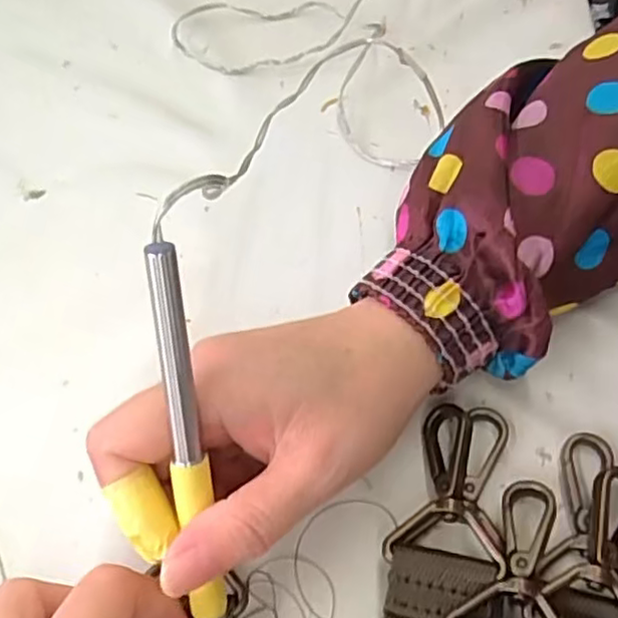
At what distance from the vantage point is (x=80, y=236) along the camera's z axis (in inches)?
13.15

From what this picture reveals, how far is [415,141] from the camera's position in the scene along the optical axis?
1.154 feet

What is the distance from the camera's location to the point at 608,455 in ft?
0.822

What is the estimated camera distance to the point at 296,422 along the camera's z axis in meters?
0.214

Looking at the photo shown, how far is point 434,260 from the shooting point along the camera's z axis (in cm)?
24.5

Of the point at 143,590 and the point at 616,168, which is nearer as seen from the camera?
the point at 143,590

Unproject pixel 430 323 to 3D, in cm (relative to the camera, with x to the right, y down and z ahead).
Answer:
(4.4, 0.5, 23.6)

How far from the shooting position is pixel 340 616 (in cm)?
24.4

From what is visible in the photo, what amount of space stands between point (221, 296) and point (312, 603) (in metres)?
0.136

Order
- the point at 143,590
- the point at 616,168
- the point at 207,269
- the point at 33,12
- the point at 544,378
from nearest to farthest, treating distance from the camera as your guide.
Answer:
1. the point at 143,590
2. the point at 616,168
3. the point at 544,378
4. the point at 207,269
5. the point at 33,12

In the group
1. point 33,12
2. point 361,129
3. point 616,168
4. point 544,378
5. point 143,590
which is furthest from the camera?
point 33,12

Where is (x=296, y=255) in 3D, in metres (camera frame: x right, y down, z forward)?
(-0.005, -0.027, 0.324)

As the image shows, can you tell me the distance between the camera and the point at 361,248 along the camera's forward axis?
0.320 metres

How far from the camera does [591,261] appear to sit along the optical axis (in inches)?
10.18

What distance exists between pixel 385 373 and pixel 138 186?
186mm

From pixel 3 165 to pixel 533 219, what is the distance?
273 millimetres

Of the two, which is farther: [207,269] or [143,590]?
[207,269]

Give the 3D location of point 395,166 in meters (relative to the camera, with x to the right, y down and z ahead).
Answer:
(0.045, -0.073, 0.335)

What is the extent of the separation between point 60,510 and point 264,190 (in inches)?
6.75

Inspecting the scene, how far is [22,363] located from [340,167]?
0.175 meters

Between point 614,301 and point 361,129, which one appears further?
point 361,129

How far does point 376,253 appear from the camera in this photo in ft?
1.046

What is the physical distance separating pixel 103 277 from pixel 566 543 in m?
0.227
